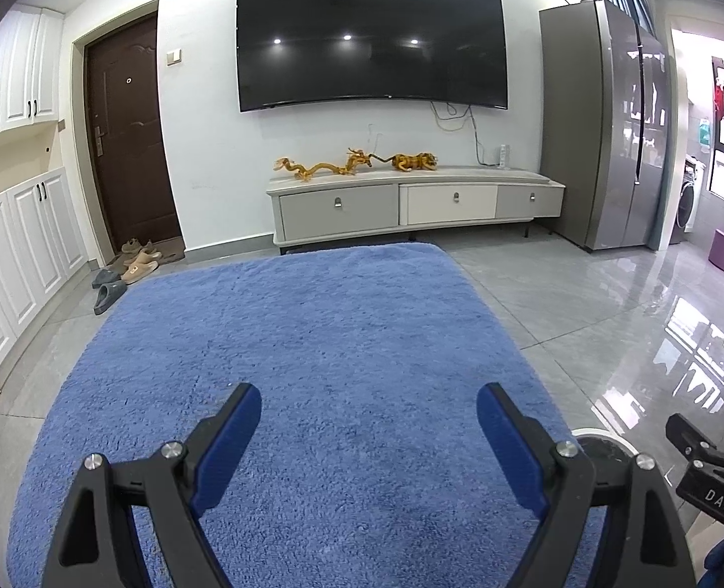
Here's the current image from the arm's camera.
The real-world distance between the spot at pixel x=214, y=122 and the spot at pixel x=317, y=193 is approximately 0.73 m.
Looking at the spot at pixel x=214, y=122 and the spot at pixel x=558, y=345, the one further back is the spot at pixel x=214, y=122.
The distance from the camera to the spot at pixel x=544, y=253 is 1.58 m.
Going straight from the spot at pixel x=544, y=253 to the spot at pixel x=165, y=128 covers 2.28 m.
The spot at pixel x=382, y=136 sits 1.58 m from the camera.
Measured from the camera, the spot at pixel x=450, y=319 is 0.35 m away.
Seen from the camera, the spot at pixel x=165, y=128 lies at a depth of 1.27 m.
